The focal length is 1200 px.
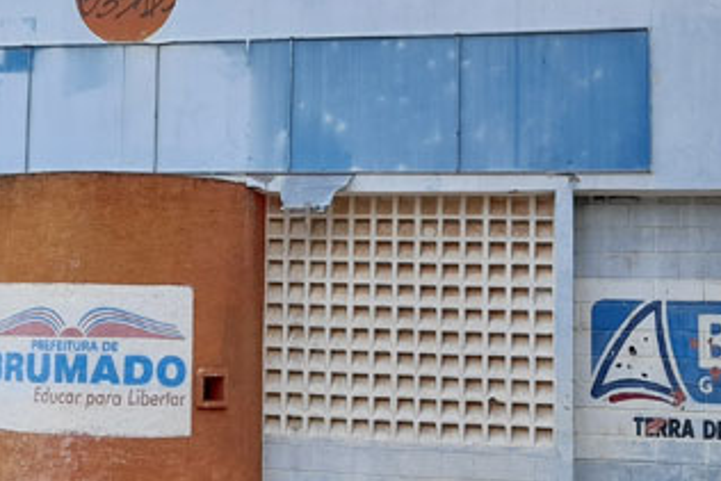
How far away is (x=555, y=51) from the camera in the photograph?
10.5 meters

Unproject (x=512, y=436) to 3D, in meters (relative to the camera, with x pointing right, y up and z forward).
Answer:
(1.31, -1.69, 10.54)

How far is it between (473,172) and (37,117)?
4.21 metres

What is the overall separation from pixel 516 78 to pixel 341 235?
2.12 m

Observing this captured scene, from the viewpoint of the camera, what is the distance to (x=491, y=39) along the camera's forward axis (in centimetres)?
1064

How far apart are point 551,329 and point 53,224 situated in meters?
4.42

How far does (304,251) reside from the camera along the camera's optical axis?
11002 mm

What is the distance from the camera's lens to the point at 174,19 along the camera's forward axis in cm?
1118

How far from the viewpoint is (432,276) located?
1080cm

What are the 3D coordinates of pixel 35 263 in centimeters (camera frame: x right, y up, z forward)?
(-283, -20, 1036)

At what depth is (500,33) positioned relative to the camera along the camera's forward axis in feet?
34.9

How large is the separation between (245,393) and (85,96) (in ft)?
10.6

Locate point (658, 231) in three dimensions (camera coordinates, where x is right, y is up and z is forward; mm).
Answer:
(2580, 86, 10501)

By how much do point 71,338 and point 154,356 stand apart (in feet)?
2.41

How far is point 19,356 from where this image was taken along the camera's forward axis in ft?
33.8

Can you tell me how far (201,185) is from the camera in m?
10.4

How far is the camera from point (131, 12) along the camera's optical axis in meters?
11.3

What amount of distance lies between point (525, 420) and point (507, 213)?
1815 mm
